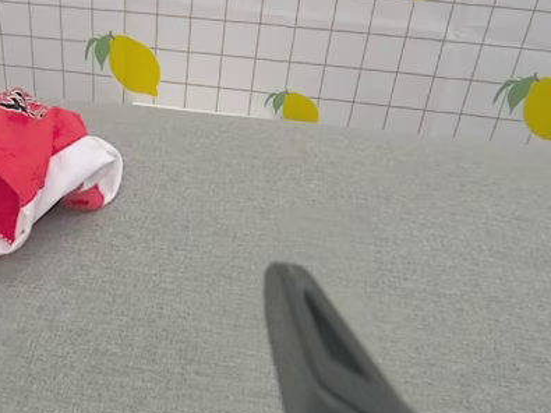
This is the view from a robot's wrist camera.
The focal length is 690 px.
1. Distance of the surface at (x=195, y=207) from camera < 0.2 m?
nope
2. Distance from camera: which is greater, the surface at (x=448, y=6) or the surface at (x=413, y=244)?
the surface at (x=448, y=6)
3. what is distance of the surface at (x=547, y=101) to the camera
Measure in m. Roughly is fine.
around 1.04 m
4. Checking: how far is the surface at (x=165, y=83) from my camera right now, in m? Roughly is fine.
around 1.04 m
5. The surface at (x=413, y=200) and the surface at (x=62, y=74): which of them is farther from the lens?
the surface at (x=62, y=74)
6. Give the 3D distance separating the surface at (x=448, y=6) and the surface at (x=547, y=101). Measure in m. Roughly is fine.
around 0.19 m
